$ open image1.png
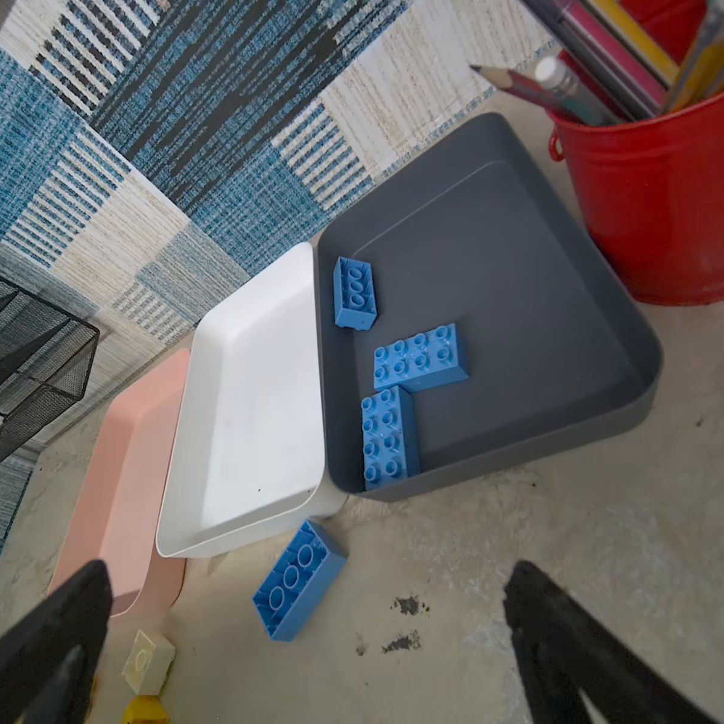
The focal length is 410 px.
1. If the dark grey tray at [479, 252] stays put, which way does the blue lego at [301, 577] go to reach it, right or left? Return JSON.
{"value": "right"}
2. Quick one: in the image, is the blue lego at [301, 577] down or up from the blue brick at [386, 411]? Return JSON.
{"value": "down"}
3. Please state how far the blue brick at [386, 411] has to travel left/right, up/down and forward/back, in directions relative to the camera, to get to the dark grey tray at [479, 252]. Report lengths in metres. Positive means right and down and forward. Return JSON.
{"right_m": 0.081, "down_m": -0.112, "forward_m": 0.040}
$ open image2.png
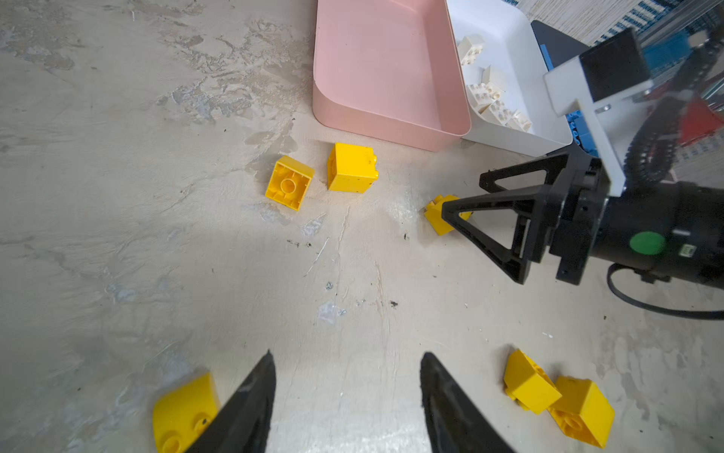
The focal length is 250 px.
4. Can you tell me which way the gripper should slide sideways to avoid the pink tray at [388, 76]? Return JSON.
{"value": "left"}
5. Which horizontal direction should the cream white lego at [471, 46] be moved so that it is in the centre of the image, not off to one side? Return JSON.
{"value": "left"}
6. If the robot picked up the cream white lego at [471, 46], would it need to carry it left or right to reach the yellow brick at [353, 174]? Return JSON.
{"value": "left"}
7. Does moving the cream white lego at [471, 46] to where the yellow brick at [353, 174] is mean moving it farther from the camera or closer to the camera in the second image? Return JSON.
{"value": "closer"}
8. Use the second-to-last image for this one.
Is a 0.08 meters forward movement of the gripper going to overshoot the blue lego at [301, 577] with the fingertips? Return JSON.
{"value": false}
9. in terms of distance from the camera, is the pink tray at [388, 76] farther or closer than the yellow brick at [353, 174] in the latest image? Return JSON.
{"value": "farther"}
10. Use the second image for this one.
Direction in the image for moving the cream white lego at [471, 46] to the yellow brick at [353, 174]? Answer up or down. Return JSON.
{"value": "down"}
